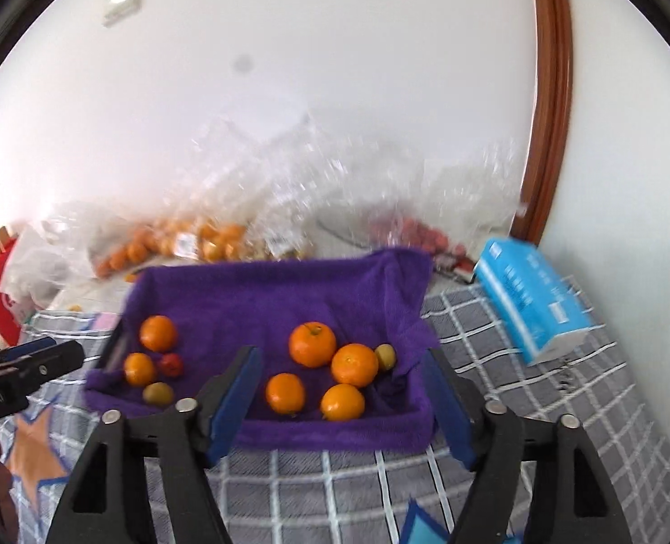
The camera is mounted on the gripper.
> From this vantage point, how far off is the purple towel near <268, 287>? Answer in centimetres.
33.5 cm.
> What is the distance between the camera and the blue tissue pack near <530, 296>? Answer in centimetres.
23.4 cm.
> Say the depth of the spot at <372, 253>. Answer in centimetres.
35.5 cm.
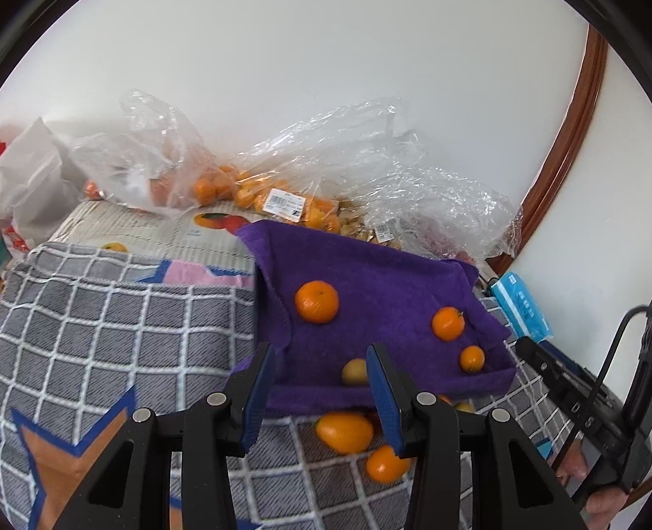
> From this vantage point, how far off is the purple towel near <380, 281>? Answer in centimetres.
34.0 cm.
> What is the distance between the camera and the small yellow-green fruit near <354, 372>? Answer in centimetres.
19.4 cm.
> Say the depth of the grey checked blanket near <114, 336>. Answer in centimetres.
15.4 cm.
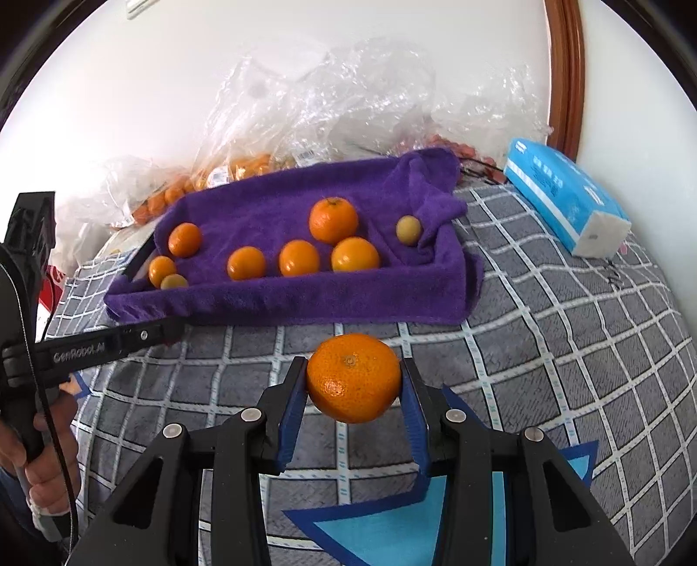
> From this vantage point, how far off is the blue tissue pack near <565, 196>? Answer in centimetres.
17.8 cm.
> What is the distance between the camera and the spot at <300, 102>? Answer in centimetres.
32.2 cm.
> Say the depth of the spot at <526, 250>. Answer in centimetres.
19.5 cm.
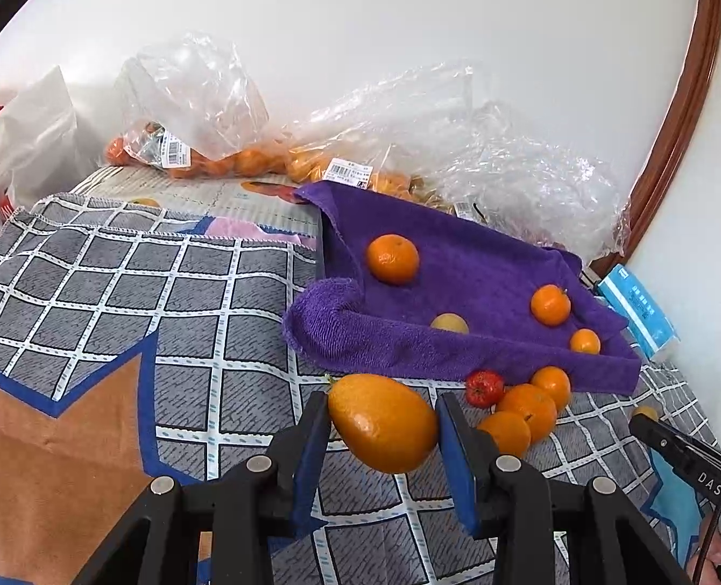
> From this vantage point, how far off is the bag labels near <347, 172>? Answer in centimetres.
38.5 cm.
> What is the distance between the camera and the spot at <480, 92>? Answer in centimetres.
42.2 cm.
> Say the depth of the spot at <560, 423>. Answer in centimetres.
19.7 cm.
